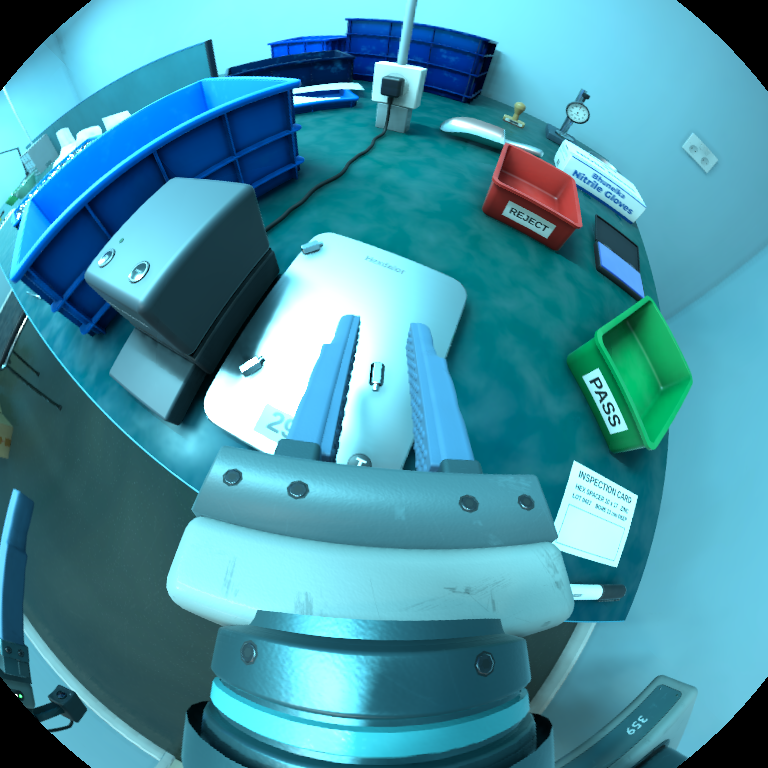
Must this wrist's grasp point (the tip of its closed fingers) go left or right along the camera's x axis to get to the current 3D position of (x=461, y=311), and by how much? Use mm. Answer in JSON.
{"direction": "right", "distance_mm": 72}

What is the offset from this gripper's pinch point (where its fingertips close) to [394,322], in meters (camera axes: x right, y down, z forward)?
(0.009, -0.023, 0.079)

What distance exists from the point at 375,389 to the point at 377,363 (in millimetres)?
20

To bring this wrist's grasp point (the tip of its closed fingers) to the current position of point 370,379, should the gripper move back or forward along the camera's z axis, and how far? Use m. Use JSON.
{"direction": "forward", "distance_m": 0.054}

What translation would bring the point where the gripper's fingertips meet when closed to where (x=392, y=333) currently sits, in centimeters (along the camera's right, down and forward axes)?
(0.7, -1.2, 7.6)

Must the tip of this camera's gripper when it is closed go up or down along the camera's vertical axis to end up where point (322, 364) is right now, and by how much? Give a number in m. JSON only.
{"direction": "down", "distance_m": 0.022}

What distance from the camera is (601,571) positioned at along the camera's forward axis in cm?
20.5

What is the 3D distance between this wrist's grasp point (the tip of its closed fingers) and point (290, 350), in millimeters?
99

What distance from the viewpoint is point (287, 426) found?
20.9cm

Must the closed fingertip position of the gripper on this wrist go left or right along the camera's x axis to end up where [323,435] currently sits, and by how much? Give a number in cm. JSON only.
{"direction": "left", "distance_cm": 1.8}

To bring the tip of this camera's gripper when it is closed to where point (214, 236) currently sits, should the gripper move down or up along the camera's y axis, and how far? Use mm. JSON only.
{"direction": "up", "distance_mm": 70}

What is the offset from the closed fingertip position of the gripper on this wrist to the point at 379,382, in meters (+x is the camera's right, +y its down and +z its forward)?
(-0.003, 0.029, 0.051)

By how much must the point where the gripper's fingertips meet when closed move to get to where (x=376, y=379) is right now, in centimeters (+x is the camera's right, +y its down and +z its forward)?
(-0.6, 2.7, 5.1)

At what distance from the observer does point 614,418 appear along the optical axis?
22.7cm

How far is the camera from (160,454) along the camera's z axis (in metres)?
0.204

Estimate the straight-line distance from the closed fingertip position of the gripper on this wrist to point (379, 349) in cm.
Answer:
7.0

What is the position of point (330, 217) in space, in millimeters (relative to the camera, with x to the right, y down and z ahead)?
(-64, -198, 304)

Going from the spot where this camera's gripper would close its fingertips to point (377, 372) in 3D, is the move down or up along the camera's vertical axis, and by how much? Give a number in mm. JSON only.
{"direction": "down", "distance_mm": 21}
